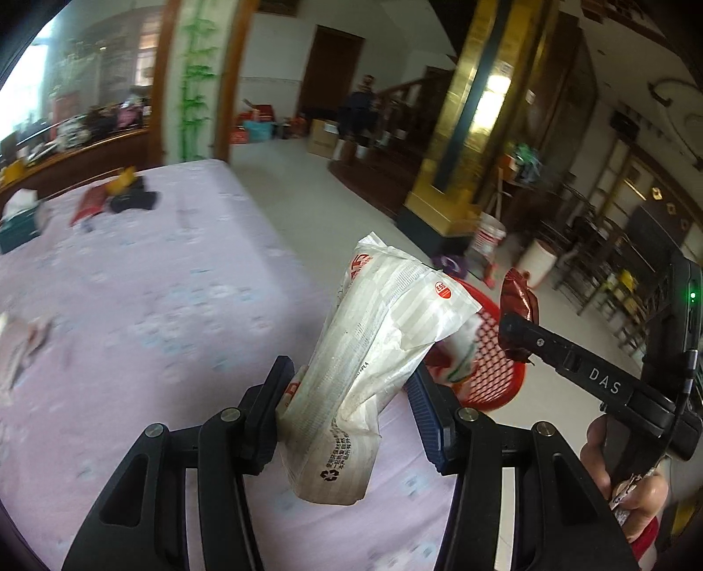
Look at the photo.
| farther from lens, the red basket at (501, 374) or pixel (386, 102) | Pixel (386, 102). |
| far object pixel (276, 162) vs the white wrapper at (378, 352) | Pixel (276, 162). |
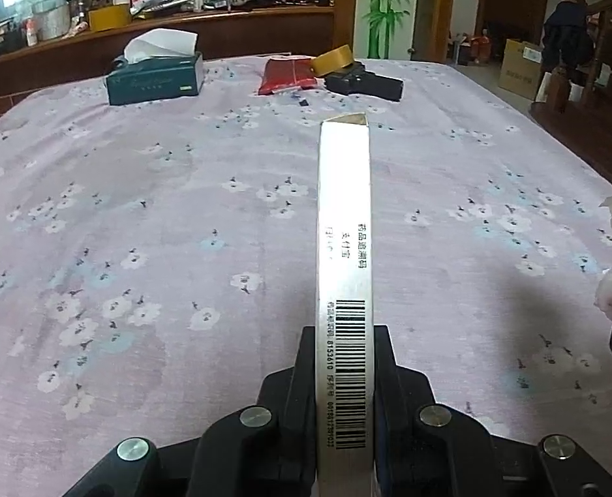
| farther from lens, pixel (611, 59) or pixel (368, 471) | Pixel (611, 59). |
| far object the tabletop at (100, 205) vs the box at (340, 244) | The tabletop. |
